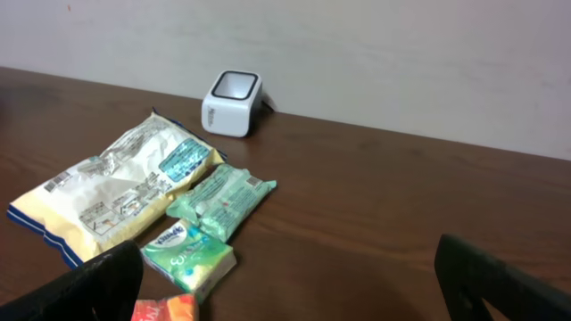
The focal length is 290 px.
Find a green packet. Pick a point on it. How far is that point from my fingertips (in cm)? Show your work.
Where the fingertips would meet: pixel (282, 265), depth ≈ 9.5 cm
Green packet: pixel (217, 204), depth ≈ 31.8 cm
Ahead = object depth - fingertip depth = 31.8 - 9.5 = 22.3 cm
Right of the fingertips ≈ -7.2 cm
Down from the fingertips ≈ 1.5 cm
Distance = √(ahead² + right² + down²) = √(22.3² + (-7.2)² + 1.5²) = 23.5 cm
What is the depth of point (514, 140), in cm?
52.8
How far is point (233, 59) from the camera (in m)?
0.594
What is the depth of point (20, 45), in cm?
71.9
